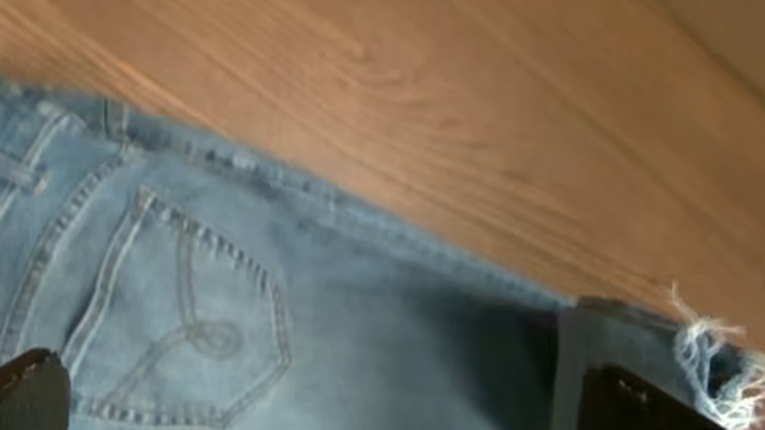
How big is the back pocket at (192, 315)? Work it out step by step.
Physical size ≈ 12.9 cm
Endpoints: (134, 423), (232, 243)
Size in pixels = sqrt((232 - 134)^2 + (423 - 243)^2) = 205 px
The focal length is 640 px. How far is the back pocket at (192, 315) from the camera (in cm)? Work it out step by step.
Depth = focal length * physical size / size in pixels = 640 * 12.9 / 205 = 40.3 cm
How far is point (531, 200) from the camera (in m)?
0.561
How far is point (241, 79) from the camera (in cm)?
47.2
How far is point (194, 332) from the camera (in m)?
0.427
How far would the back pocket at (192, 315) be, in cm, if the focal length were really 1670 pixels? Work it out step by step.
Depth = focal length * physical size / size in pixels = 1670 * 12.9 / 205 = 105.1 cm
